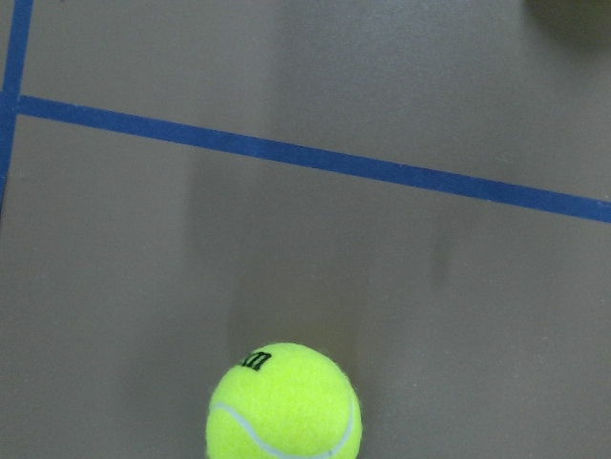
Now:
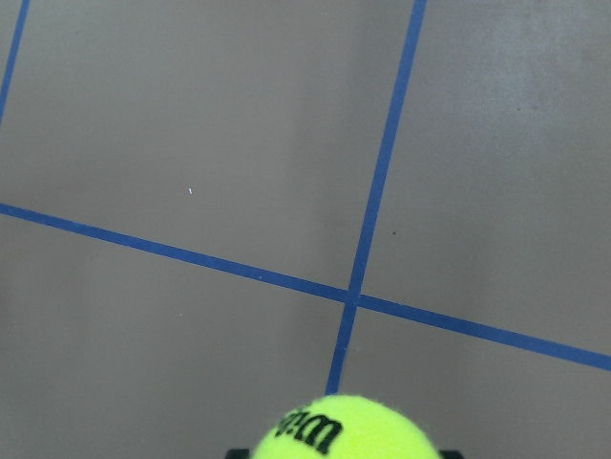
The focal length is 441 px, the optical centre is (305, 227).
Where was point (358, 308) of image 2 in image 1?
[18, 116]
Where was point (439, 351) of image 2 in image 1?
[131, 169]
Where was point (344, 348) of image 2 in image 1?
[2, 177]
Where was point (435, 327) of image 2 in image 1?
[125, 135]
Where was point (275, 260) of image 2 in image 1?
out of view
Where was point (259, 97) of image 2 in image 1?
out of view
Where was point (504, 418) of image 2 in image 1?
[218, 251]
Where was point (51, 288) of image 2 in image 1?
out of view
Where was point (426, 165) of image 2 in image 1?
out of view
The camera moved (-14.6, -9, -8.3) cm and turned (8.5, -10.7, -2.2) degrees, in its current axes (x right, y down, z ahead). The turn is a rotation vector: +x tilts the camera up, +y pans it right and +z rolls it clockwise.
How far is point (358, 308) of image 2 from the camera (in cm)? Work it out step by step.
Match in image 1: (18, 116)
Lens distortion: small
With the camera's turn undone = (18, 116) rotated by (-8.5, 10.7, 2.2) degrees = (132, 182)
Parallax in x = 132 - 358 = -226 px
Pixels from centre = 132 - 305 = -173 px
Depth = (focal length · move right - pixels from centre · move ahead) / parallax = (441 · (-14.6) - (-173) · (-8.3)) / (-226) = (-6438.6 - 1435.9) / (-226) = -7874.5 / (-226) = 34.8 cm
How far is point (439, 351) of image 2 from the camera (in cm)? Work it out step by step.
Match in image 1: (131, 169)
Lens distortion: small
With the camera's turn undone = (131, 169) rotated by (-8.5, 10.7, 2.2) degrees = (223, 232)
Parallax in x = 223 - 439 = -216 px
Pixels from centre = 223 - 305 = -82 px
Depth = (focal length · move right - pixels from centre · move ahead) / parallax = (441 · (-14.6) - (-82) · (-8.3)) / (-216) = (-6438.6 - 680.6) / (-216) = -7119.2 / (-216) = 33.0 cm
